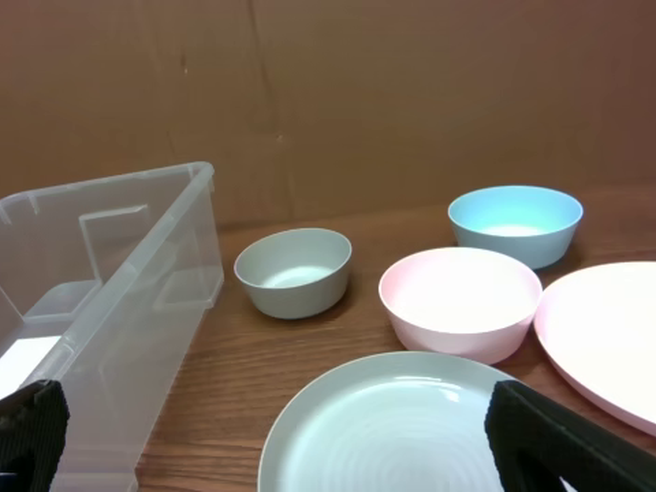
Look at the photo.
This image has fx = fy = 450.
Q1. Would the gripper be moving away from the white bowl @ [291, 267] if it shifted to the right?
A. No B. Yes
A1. A

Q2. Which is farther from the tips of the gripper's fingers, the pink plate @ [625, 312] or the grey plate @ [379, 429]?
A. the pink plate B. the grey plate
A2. A

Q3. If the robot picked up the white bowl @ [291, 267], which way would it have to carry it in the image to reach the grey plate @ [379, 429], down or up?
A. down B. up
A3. A

